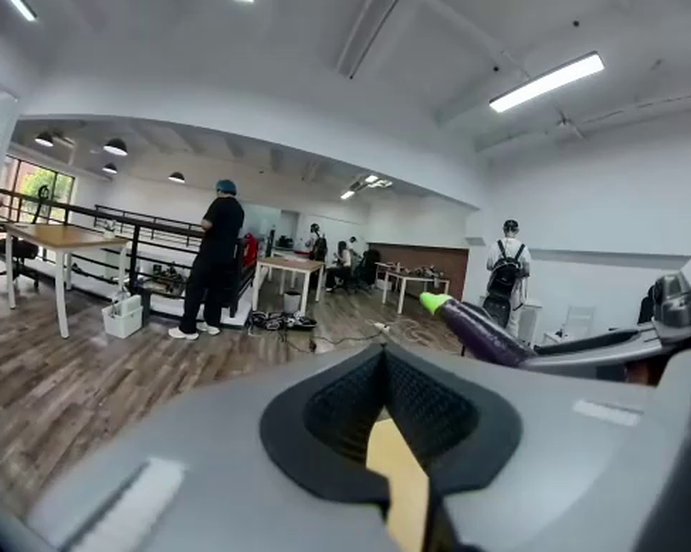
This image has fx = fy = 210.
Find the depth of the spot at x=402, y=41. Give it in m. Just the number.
1.55
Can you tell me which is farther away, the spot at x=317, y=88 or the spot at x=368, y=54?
spot at x=317, y=88
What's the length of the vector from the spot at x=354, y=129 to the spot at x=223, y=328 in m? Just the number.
2.93
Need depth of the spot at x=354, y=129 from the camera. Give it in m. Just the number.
2.46
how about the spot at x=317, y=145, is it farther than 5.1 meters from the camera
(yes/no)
No
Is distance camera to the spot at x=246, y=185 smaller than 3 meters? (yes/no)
No
